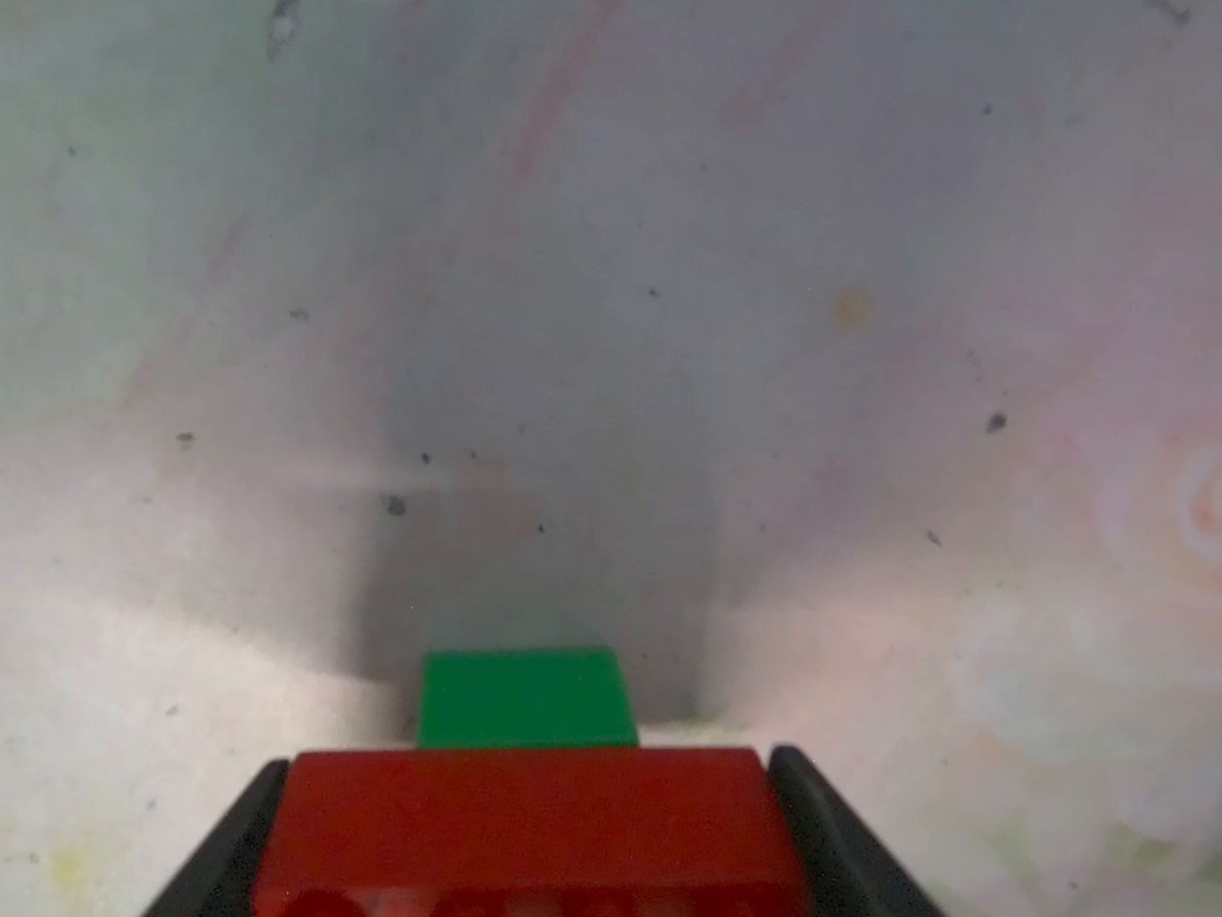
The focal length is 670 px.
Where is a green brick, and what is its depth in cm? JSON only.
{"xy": [525, 699], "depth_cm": 10.4}
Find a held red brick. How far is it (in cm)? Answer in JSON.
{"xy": [525, 821], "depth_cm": 8.0}
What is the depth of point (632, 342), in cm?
9.8
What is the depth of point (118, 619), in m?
0.10
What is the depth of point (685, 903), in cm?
7.4
